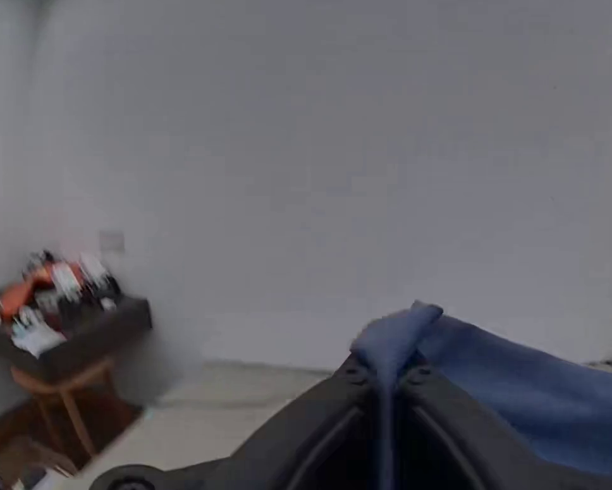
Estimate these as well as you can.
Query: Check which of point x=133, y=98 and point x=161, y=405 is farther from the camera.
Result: point x=133, y=98
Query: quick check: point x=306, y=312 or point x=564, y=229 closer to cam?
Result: point x=564, y=229
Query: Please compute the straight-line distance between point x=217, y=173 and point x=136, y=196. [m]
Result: 0.45
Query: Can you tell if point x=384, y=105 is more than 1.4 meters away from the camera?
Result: No.
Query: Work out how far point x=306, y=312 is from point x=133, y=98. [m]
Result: 1.15
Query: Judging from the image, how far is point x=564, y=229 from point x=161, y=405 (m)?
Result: 1.48
